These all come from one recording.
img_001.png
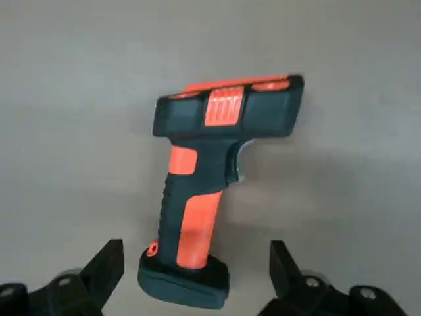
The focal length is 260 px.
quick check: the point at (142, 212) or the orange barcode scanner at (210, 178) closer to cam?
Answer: It's the orange barcode scanner at (210, 178).
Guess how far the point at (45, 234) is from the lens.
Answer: Roughly 23.6cm.
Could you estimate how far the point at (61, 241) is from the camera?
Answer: About 23.6cm.
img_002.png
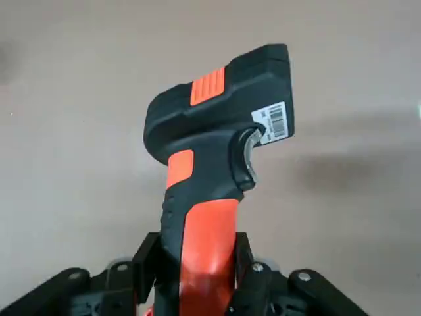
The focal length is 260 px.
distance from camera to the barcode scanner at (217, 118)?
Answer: The barcode scanner at (217, 118) sits about 14.2cm away.
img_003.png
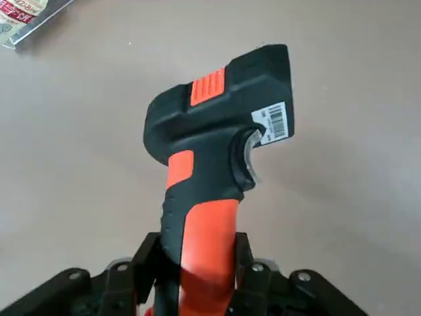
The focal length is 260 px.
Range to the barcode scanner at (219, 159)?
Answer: 14.7cm from the camera.
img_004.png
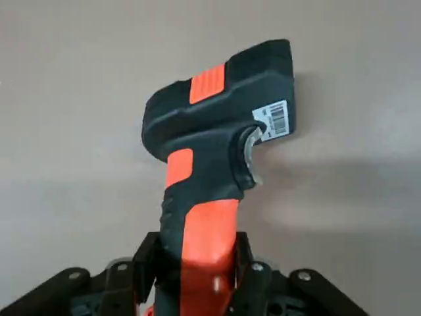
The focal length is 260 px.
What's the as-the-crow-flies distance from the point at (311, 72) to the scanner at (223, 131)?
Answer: Somewhere around 9.4cm.
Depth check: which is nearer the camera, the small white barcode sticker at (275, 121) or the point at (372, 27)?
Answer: The small white barcode sticker at (275, 121) sits closer.
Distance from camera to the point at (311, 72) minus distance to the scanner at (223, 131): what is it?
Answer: Just about 4.7cm.
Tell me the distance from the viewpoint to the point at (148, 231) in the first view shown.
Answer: Looks like 23.0cm.
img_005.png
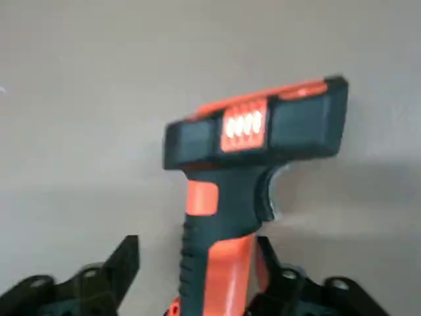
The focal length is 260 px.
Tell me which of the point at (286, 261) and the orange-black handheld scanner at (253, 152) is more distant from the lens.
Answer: That's the point at (286, 261).
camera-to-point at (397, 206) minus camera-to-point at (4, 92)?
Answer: My estimate is -6.5cm.
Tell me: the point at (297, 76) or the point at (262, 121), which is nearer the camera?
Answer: Closer: the point at (262, 121)
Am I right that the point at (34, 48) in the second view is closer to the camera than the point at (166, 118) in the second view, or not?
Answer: No
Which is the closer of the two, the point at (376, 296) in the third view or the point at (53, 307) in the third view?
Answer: The point at (53, 307) in the third view, I think.
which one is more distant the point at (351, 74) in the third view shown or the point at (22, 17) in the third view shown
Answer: The point at (22, 17) in the third view shown is the more distant one.
